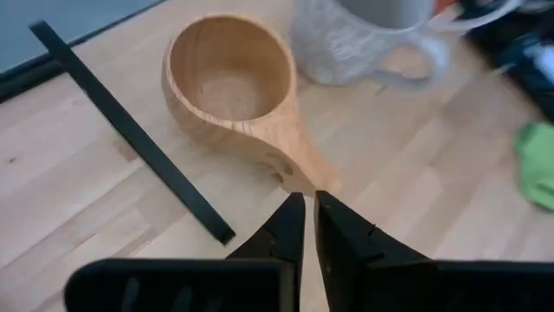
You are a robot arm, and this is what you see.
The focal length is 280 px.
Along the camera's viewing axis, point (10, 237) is 30.6 centimetres out.
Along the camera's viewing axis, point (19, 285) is 29.8 centimetres out.
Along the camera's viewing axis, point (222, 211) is 37.1 centimetres out.
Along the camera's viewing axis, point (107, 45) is 39.0 centimetres out.
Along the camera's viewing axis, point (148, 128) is 37.4 centimetres out.
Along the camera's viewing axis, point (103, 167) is 34.8 centimetres out.
